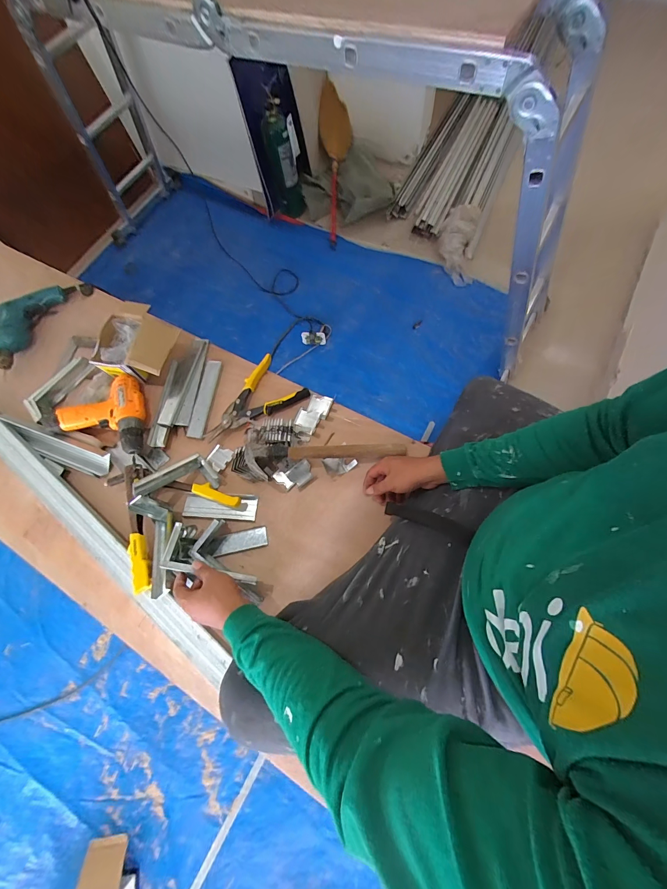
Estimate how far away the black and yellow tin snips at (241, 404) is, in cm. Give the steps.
Opposite edges: (208, 436), (309, 391)
Actual size across the line of sight ≈ 25.0 cm
Apparent size = sqrt((309 - 208)^2 + (436 - 391)^2) = 111 px
Focal length ≈ 330 px
Distance from the camera = focal length * actual size / apparent size = 330 * 25.0 / 111 = 74.3 cm
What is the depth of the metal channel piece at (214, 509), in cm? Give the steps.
Opposite edges: (184, 504), (257, 509)
Actual size across the line of sight ≈ 14.8 cm
Apparent size = sqrt((257 - 184)^2 + (509 - 504)^2) = 73 px
Distance from the camera = focal length * actual size / apparent size = 330 * 14.8 / 73 = 66.9 cm
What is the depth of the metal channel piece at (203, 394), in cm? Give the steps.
Opposite edges: (216, 360), (193, 438)
Actual size across the line of sight ≈ 18.9 cm
Apparent size = sqrt((216 - 193)^2 + (438 - 360)^2) = 81 px
Distance from the camera = focal length * actual size / apparent size = 330 * 18.9 / 81 = 77.0 cm
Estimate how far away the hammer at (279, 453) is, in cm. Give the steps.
Opposite edges: (234, 453), (406, 453)
Actual size across the line of sight ≈ 33.7 cm
Apparent size = 406 - 234 = 172 px
Distance from the camera = focal length * actual size / apparent size = 330 * 33.7 / 172 = 64.7 cm
